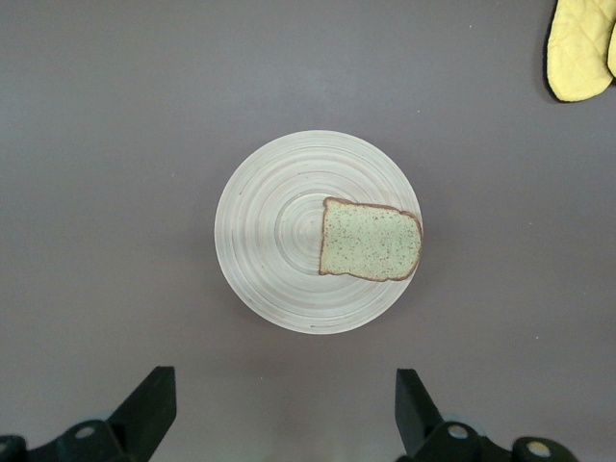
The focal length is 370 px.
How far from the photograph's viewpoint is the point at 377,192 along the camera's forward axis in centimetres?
53.2

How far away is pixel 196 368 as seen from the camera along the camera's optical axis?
2.043 ft

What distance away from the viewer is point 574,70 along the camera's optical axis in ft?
1.650

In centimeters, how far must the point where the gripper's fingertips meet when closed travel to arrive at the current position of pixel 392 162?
39.8

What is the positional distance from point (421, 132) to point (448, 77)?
0.082 m

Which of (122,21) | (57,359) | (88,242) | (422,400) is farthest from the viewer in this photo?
(57,359)

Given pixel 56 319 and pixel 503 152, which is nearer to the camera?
pixel 503 152

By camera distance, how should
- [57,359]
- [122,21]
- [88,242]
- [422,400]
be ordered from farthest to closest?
[57,359]
[88,242]
[122,21]
[422,400]

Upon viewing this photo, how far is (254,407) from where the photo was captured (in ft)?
2.092

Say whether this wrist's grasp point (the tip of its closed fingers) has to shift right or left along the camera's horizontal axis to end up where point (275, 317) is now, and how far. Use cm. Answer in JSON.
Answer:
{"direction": "left", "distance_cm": 4.3}

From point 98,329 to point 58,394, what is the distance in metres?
0.148

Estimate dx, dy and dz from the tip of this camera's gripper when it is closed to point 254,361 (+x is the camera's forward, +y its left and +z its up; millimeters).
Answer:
(455, 84, -148)

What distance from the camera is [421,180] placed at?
55.3 centimetres

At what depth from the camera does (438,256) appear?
0.578 meters

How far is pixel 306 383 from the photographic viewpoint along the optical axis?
62.7cm

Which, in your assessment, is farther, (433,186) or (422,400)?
(433,186)

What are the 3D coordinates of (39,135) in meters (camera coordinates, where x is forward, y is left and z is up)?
(0.543, 0.398, 0.147)

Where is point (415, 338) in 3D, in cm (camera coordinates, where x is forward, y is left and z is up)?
(60.7, -17.0, -16.8)

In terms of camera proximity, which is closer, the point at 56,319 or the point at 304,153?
the point at 304,153

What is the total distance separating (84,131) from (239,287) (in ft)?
1.055

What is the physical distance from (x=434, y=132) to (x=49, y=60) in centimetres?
55.5

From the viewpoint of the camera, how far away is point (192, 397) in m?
0.634

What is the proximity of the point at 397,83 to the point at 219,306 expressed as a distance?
1.417 feet

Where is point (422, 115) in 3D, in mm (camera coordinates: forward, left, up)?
(533, -159, 171)

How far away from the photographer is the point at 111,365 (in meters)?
0.623

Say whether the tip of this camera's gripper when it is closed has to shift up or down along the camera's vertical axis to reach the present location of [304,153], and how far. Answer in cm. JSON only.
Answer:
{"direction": "up", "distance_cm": 17.6}

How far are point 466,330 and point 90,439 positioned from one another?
23.60 inches
